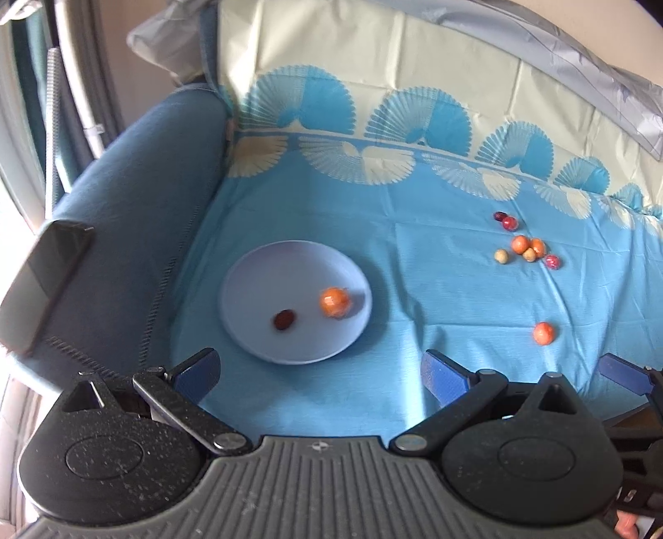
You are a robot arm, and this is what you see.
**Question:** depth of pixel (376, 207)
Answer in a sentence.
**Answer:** The distance from the camera to pixel (376, 207) comes out to 56.0cm.

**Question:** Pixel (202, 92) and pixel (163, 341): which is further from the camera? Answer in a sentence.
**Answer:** Between pixel (202, 92) and pixel (163, 341), the object deeper in the scene is pixel (202, 92).

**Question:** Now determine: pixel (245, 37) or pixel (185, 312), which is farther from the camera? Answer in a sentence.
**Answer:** Between pixel (185, 312) and pixel (245, 37), the one that lies farther from the camera is pixel (245, 37).

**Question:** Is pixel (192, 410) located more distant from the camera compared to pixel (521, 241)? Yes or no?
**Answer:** no

